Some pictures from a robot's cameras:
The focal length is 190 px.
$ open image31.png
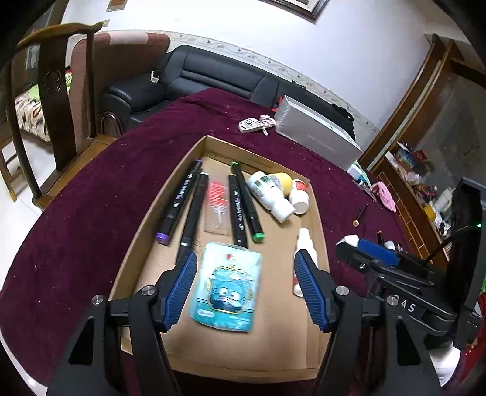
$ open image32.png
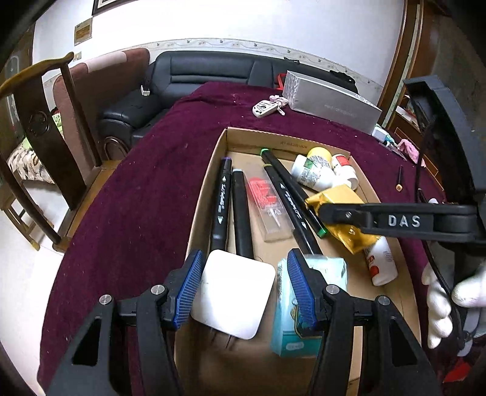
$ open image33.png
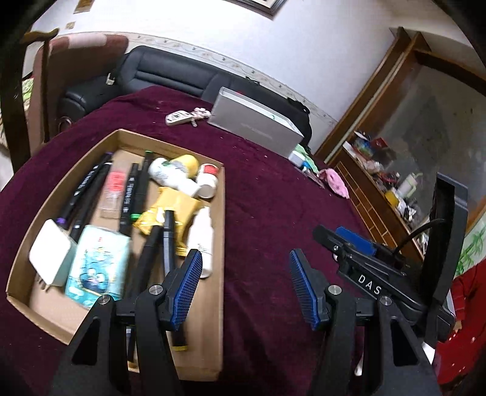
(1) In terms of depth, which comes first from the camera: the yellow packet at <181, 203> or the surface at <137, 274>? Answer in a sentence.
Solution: Checking the yellow packet at <181, 203> against the surface at <137, 274>, the one with less depth is the surface at <137, 274>.
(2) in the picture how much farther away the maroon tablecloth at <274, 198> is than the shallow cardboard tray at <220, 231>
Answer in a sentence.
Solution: The distance from the camera to the maroon tablecloth at <274, 198> exceeds that to the shallow cardboard tray at <220, 231> by 18.2 cm.
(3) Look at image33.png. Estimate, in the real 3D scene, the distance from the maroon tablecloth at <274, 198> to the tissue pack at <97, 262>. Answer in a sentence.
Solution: The actual distance between the maroon tablecloth at <274, 198> and the tissue pack at <97, 262> is close to 34.4 cm.
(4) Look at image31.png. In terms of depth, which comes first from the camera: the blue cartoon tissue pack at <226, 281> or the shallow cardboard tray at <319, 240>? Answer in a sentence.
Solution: From the camera's viewpoint, the closer of the blue cartoon tissue pack at <226, 281> and the shallow cardboard tray at <319, 240> is the blue cartoon tissue pack.
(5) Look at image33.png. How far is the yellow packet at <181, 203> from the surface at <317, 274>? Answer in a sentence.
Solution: The Euclidean distance from the yellow packet at <181, 203> to the surface at <317, 274> measures 17.3 cm.
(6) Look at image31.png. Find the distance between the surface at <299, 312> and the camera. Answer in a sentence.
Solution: Relative to the camera, the surface at <299, 312> sits at a depth of 18.5 cm.
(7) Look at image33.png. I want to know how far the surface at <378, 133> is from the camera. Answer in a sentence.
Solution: The z-distance from the camera to the surface at <378, 133> is 128.1 cm.
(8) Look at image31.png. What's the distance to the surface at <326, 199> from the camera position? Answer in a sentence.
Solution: Seen from the camera, the surface at <326, 199> lies at a depth of 38.6 cm.
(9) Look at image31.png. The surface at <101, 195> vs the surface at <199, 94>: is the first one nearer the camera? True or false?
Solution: true
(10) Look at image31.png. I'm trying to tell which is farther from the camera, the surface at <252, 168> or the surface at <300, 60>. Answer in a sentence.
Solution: Depth comparison of the surface at <252, 168> and the surface at <300, 60>: the farther is the surface at <300, 60>.
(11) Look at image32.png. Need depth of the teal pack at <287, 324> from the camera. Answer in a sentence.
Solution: Looking through the camera, the teal pack at <287, 324> is about 10.0 cm away.
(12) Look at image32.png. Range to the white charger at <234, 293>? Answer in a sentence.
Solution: The white charger at <234, 293> lies at roughly 10.3 cm from the camera.
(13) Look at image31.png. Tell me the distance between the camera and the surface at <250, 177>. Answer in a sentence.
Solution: Along the camera's viewing axis, the surface at <250, 177> is 26.7 cm out.
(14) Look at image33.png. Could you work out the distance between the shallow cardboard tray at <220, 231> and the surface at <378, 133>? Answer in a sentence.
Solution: The distance of the shallow cardboard tray at <220, 231> from the surface at <378, 133> is about 179.8 cm.
